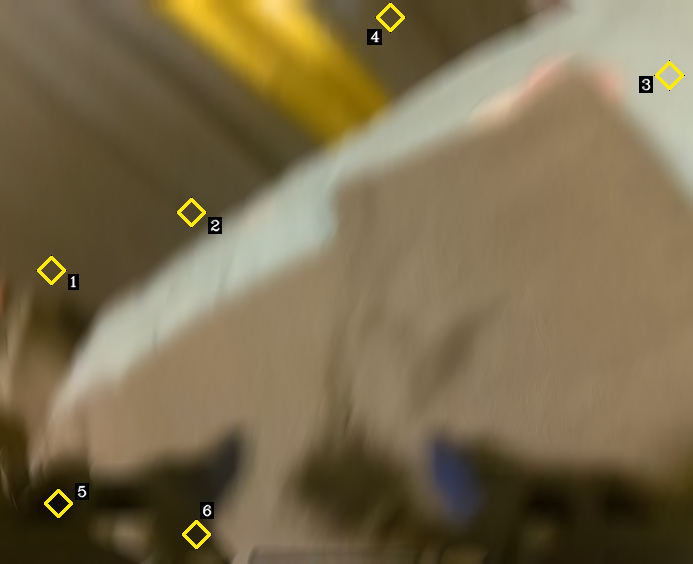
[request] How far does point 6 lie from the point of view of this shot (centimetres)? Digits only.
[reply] 6.0
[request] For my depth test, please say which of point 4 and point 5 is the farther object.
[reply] point 4
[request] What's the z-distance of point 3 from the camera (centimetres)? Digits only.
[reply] 23.7
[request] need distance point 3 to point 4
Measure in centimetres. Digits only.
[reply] 93.5
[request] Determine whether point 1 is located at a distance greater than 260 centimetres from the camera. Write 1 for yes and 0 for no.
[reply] 0
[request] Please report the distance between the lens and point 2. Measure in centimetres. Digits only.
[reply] 141.0
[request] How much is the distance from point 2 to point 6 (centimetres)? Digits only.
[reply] 146.5
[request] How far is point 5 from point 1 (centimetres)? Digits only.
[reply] 186.0
